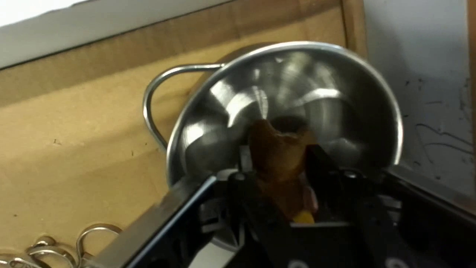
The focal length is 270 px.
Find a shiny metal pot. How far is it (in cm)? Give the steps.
Position in the image: (298, 84)
Opposite edges: (145, 120), (395, 100)
Span in pixels = sqrt((395 - 145)^2 + (120 - 100)^2) = 251 px
Real span ≈ 14.2 cm
Depth = focal length * real span / span in pixels = 270 * 14.2 / 251 = 15.3 cm
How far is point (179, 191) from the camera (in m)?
0.11
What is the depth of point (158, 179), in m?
0.19
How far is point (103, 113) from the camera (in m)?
0.17
